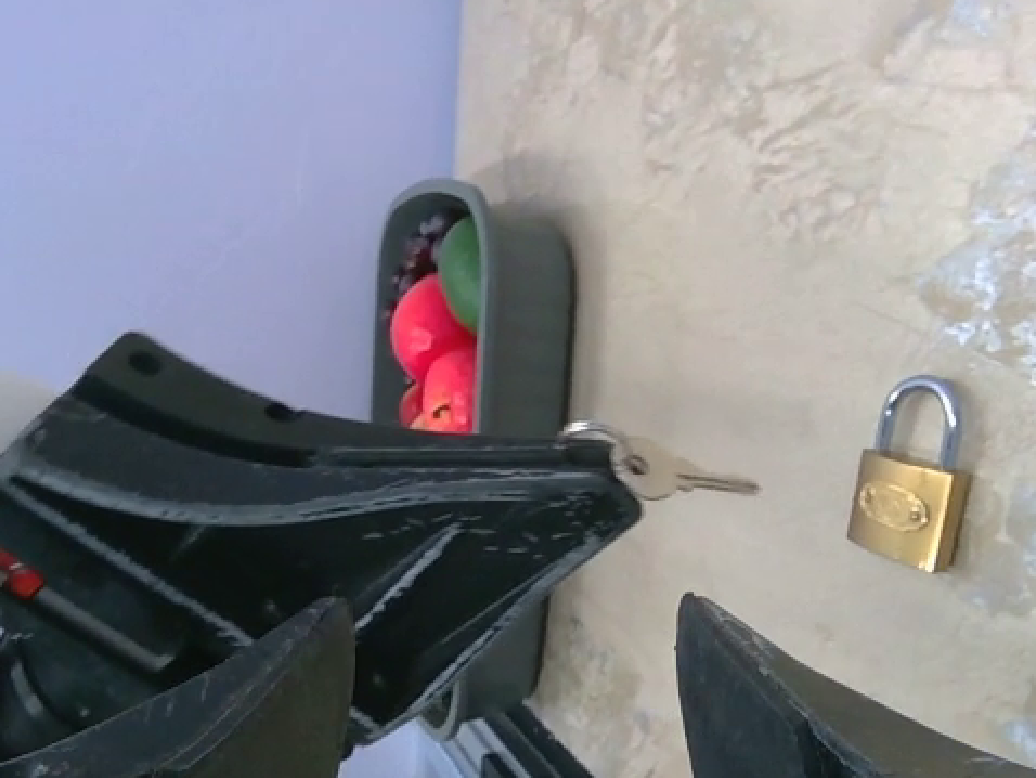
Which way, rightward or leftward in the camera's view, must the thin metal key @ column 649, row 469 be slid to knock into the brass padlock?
rightward
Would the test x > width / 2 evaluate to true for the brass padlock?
yes
